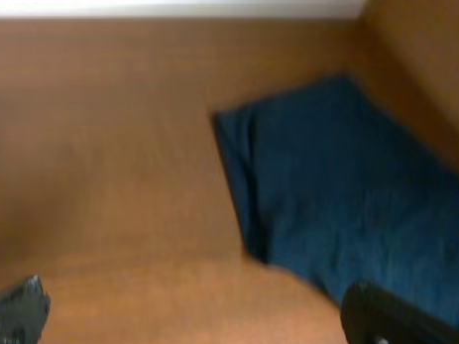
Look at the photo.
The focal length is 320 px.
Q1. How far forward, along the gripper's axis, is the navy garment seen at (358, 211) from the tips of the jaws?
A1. Around 10.3 inches to go.

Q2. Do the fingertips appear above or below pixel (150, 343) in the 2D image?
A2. The fingertips appear above pixel (150, 343) in the 2D image.

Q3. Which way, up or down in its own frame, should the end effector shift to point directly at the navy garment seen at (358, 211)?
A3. You'd move down.

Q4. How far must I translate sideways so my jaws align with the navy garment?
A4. I'd say 7.7 inches to the right.

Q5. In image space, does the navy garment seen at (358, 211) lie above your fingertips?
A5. Yes.

